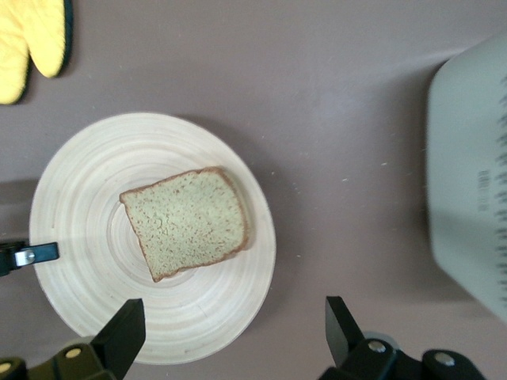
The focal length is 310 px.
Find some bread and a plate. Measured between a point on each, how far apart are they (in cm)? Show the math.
Bread: pixel (187, 221), depth ~ 34.2 cm
Plate: pixel (88, 191), depth ~ 36.5 cm
Difference in the image plane ~ 12.9 cm
Depth difference = 36.5 - 34.2 = 2.3 cm
Straight-line distance = sqrt(difference in the image plane**2 + depth difference**2) = sqrt(12.9**2 + 2.3**2) = 13.1 cm
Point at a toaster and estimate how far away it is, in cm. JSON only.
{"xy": [472, 205], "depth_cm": 24.1}
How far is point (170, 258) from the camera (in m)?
0.356
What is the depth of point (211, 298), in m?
0.367
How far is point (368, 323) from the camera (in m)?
0.379
